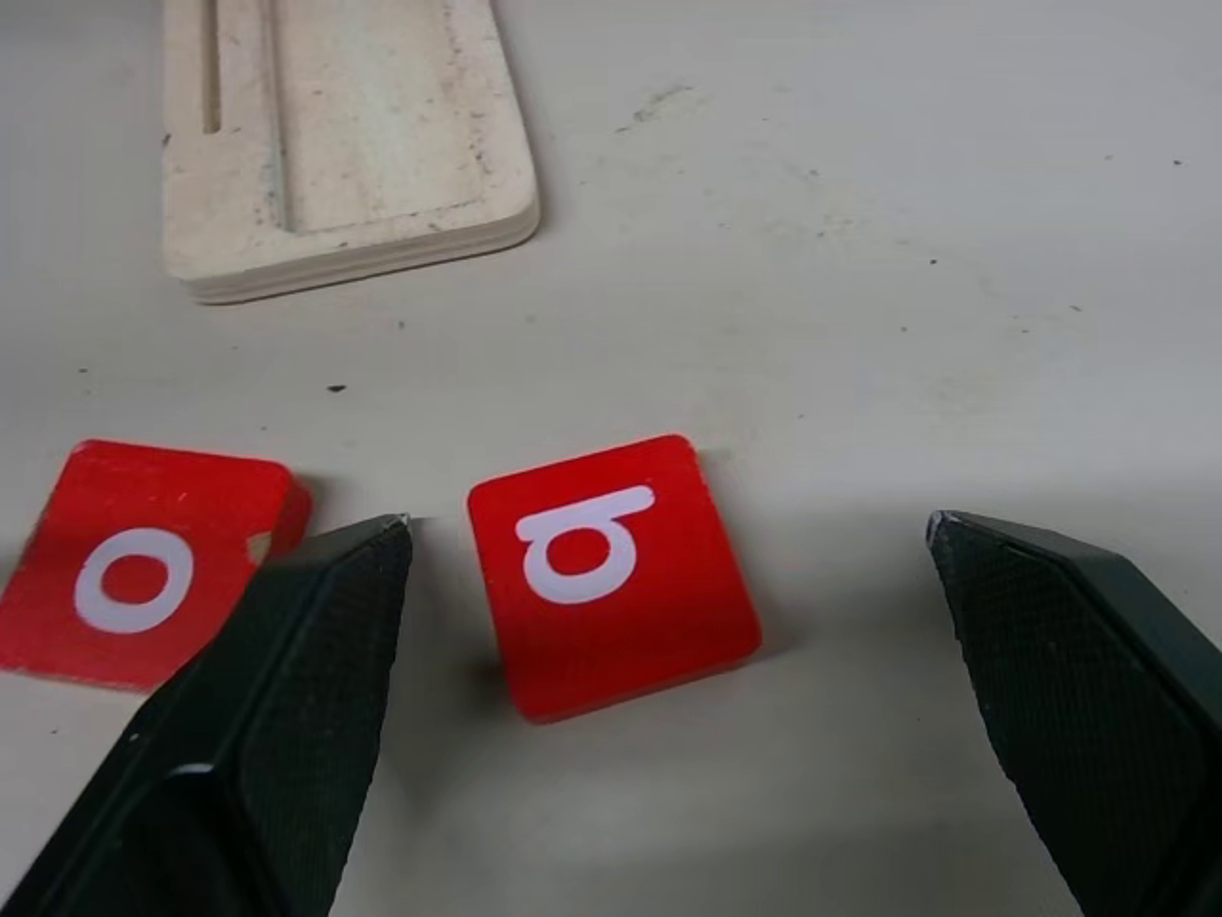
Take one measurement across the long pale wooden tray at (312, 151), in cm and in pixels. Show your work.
Actual size ≈ 6.1 cm
Edge pixels: (165, 151), (527, 151)
Apparent size = 527 - 165 = 362 px
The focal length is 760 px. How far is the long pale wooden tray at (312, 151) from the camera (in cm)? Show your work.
Distance from the camera = focal length × actual size / apparent size = 760 × 6.1 / 362 = 12.8 cm
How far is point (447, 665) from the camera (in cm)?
9.6
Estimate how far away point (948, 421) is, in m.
0.110
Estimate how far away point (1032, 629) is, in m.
0.077
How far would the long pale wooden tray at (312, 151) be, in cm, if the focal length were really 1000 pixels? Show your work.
Distance from the camera = focal length × actual size / apparent size = 1000 × 6.1 / 362 = 16.9 cm
